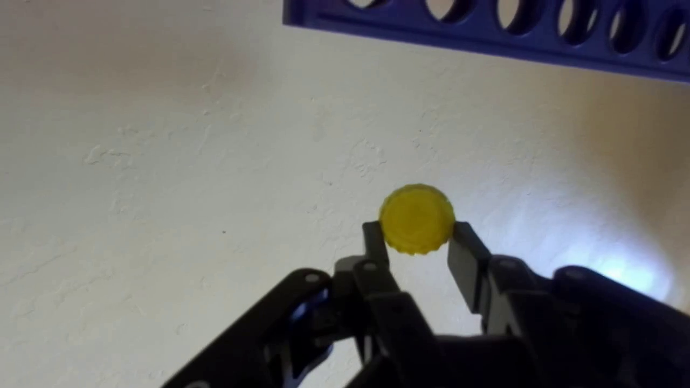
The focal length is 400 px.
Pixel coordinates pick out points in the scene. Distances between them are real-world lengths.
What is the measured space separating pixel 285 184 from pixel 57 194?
0.501ft

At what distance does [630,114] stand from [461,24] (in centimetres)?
63.7

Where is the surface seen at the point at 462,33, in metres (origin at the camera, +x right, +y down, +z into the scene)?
(0.046, -0.065, 0.157)

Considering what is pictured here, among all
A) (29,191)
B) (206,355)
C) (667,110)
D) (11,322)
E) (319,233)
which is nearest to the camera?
(206,355)

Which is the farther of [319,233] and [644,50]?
[319,233]

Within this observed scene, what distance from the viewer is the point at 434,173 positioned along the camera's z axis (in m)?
0.429

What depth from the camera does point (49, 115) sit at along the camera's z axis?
0.224m

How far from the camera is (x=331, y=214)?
36.7 centimetres

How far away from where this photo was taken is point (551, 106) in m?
0.505

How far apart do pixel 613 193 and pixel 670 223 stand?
448 mm

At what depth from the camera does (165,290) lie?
11.89 inches

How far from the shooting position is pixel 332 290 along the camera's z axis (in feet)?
0.391

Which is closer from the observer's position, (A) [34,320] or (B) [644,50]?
(B) [644,50]

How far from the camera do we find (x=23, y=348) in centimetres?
26.2

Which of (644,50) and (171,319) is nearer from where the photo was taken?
(644,50)

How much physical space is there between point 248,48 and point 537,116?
38.1 cm

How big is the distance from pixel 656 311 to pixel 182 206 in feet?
0.891

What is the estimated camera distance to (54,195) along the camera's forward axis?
9.44 inches

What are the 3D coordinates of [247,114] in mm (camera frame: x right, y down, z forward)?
(-73, -60, 288)

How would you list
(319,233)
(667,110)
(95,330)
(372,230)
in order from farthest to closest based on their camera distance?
1. (667,110)
2. (319,233)
3. (95,330)
4. (372,230)

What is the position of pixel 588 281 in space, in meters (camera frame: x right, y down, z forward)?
(0.070, 0.025, 0.115)

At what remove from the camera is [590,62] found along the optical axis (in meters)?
0.190

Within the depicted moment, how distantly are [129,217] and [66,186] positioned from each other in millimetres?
41
